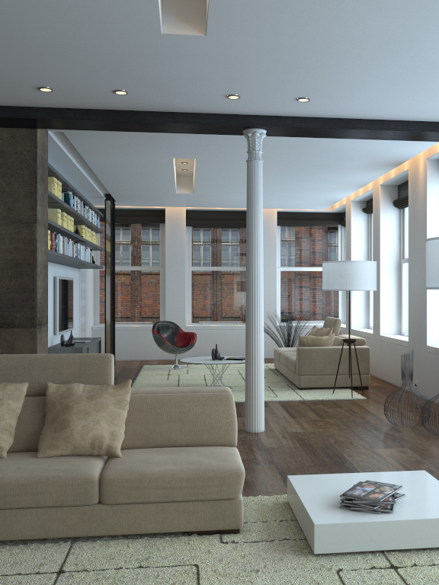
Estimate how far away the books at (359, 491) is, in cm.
368.6
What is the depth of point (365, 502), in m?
3.68
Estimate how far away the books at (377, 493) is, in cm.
367.4
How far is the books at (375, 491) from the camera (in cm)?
367.4
